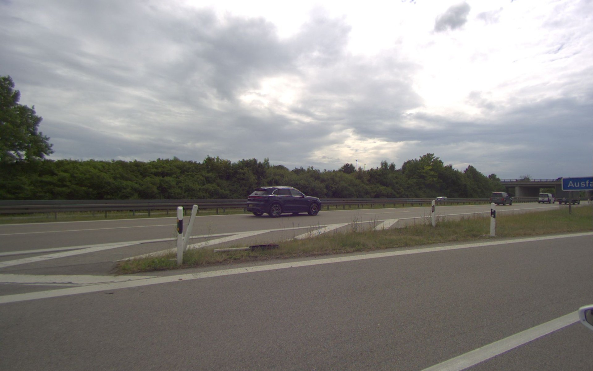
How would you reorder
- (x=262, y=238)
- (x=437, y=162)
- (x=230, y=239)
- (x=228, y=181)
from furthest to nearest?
(x=437, y=162), (x=228, y=181), (x=230, y=239), (x=262, y=238)

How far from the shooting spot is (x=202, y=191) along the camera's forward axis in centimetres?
3675

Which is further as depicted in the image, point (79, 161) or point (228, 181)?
point (228, 181)

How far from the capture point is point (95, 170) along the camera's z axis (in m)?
31.1

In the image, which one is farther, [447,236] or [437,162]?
[437,162]

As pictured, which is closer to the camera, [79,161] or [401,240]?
[401,240]

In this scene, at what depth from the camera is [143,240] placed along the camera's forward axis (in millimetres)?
8288

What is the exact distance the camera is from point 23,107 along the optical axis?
2962 centimetres

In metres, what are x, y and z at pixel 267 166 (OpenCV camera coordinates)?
(-5.54, -3.50, 53.28)

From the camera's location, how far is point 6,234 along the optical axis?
8.85 m

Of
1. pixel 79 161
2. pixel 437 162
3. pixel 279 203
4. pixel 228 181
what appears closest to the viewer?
pixel 279 203

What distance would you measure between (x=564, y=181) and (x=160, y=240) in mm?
28460

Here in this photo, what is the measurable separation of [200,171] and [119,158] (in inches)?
369

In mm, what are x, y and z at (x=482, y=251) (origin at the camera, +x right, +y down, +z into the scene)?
(4390, 1450, 7247)

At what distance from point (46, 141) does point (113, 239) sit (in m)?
31.7

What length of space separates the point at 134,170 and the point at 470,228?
115 feet

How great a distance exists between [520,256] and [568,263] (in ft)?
2.66

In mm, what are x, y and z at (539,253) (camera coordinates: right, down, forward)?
(5561, 1473, 7030)

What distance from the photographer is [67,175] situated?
1182 inches

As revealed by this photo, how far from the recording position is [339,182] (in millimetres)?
54918

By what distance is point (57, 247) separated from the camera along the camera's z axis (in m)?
6.97

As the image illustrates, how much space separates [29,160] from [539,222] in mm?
41173

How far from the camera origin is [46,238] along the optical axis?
8.11m
